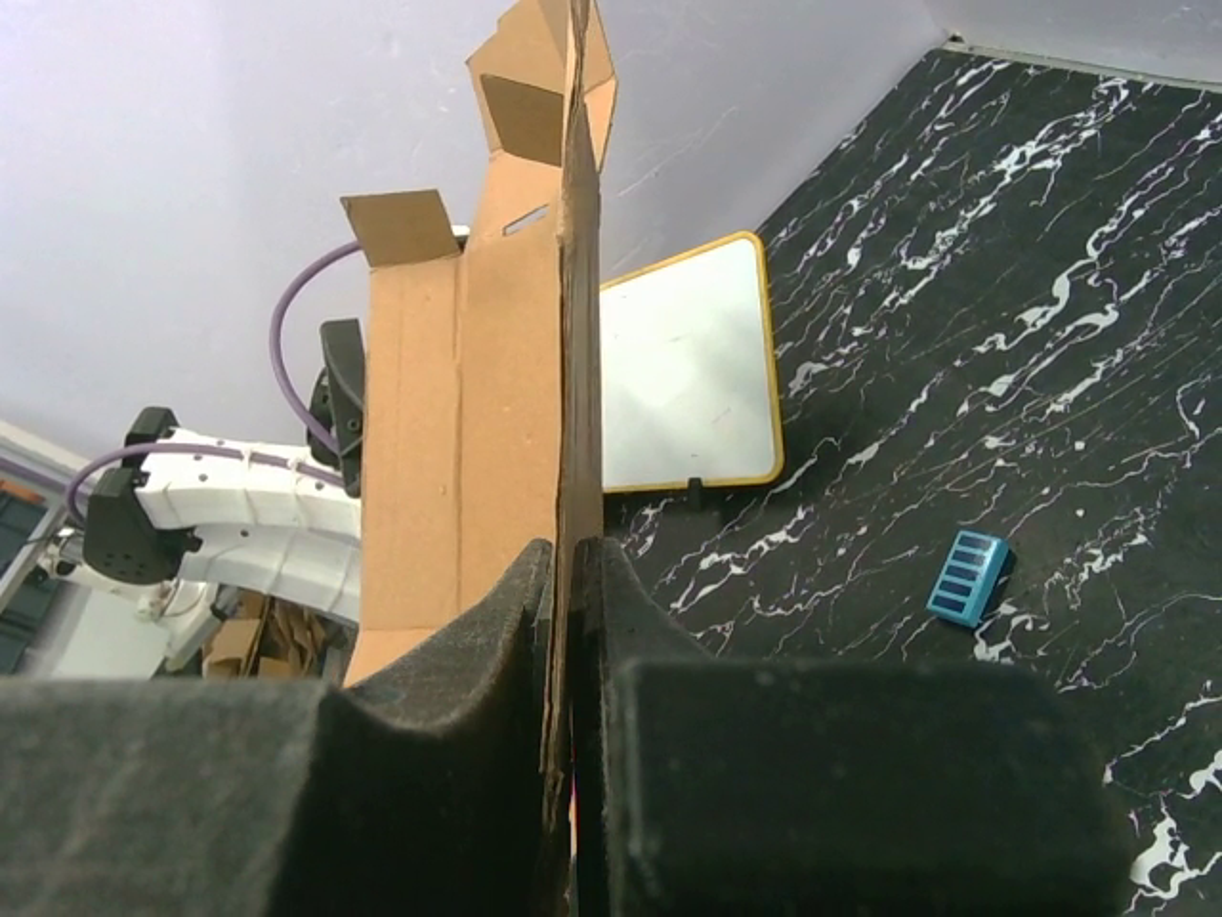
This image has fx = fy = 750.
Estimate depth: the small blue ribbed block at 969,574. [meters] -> about 0.471 m
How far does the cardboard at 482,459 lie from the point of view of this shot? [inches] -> about 12.1 in
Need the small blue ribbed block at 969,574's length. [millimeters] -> about 59 mm
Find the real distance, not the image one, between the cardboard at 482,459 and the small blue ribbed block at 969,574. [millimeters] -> about 331 mm
